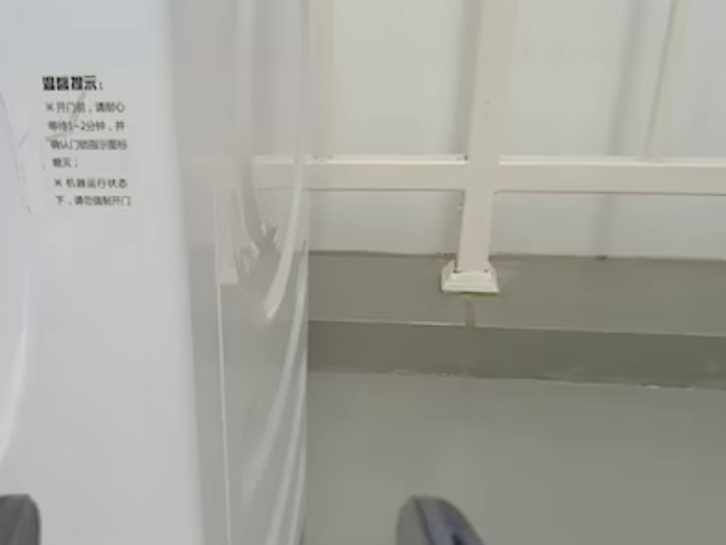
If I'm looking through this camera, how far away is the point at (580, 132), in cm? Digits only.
137.7
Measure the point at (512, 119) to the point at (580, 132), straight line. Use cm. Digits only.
9.4
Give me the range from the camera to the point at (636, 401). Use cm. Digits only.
120.2
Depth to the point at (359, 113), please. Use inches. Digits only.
54.2
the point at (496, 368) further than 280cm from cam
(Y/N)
N
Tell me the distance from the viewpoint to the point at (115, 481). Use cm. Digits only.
38.2
